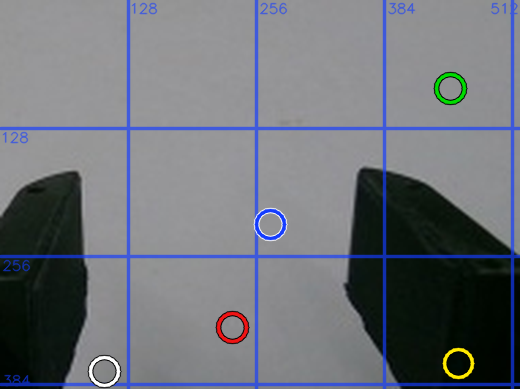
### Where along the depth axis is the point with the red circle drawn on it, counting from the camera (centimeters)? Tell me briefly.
The point with the red circle drawn on it sits about 15.7 centimeters away.

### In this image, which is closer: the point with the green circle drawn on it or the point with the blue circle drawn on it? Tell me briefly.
The point with the blue circle drawn on it is nearer.

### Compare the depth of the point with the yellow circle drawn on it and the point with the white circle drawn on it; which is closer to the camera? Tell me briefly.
The point with the yellow circle drawn on it, by the look of it.

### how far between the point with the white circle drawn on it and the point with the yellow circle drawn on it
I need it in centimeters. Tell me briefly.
Approximately 9.5 centimeters.

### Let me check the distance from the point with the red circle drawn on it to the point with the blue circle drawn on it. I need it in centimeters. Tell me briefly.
About 3.8 centimeters.

